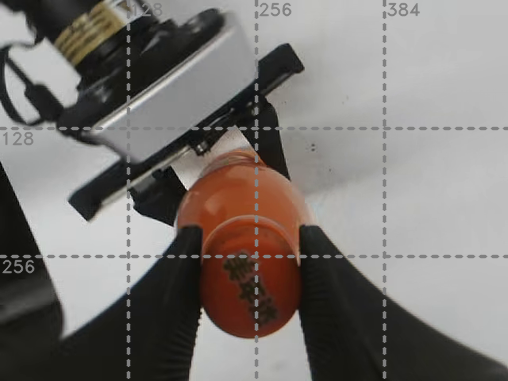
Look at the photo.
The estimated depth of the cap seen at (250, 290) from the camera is 4 inches.
